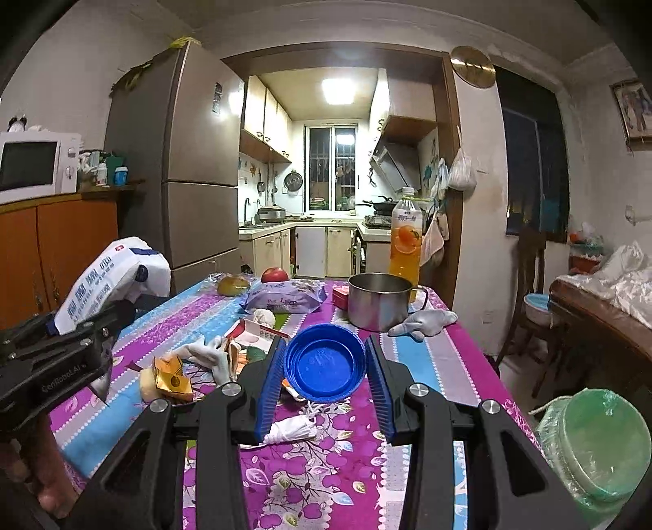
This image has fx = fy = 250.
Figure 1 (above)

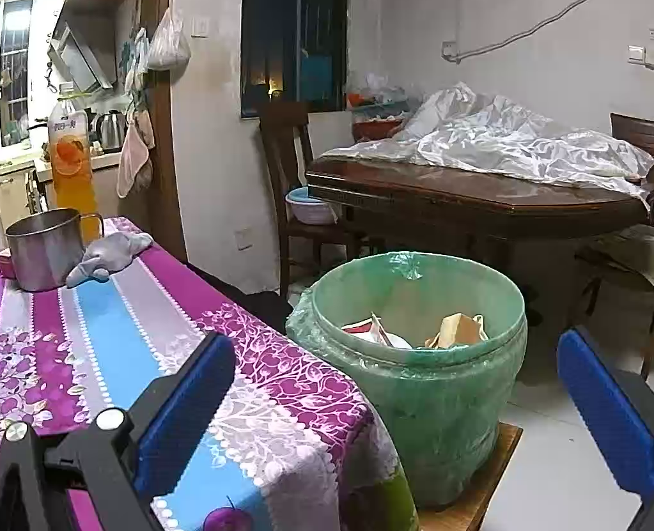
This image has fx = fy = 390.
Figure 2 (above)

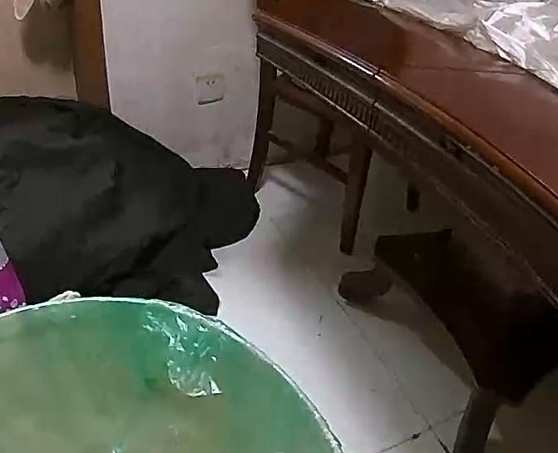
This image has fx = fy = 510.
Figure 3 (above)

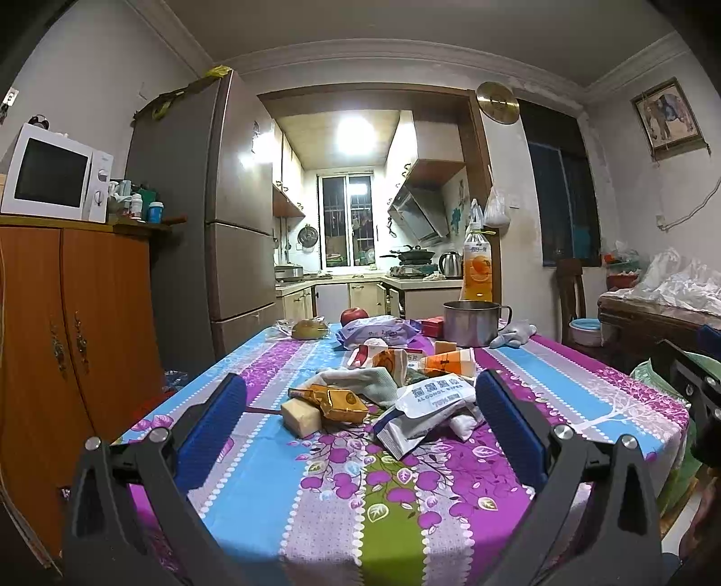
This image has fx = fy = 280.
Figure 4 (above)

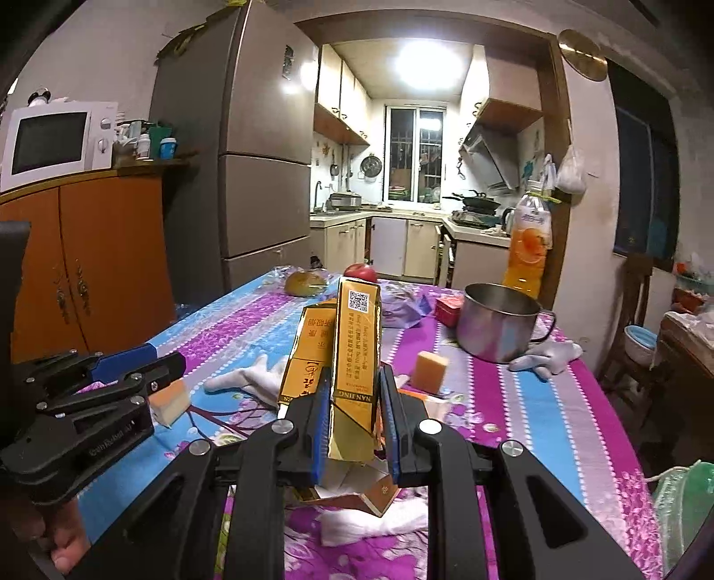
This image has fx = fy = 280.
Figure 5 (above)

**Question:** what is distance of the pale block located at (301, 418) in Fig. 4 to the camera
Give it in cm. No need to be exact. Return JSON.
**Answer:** {"estimate_cm": 28}

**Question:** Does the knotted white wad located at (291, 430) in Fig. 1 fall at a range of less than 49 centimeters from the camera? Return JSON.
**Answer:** {"estimate": true}

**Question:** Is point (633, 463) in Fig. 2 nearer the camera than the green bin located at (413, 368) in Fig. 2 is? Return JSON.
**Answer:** {"estimate": true}

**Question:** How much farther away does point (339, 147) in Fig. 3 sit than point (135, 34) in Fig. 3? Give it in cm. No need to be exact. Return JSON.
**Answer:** {"estimate_cm": 47}

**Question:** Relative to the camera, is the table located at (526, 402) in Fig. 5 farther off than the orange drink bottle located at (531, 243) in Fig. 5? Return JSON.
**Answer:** {"estimate": false}

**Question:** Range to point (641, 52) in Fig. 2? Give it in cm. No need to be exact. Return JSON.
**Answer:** {"estimate_cm": 110}

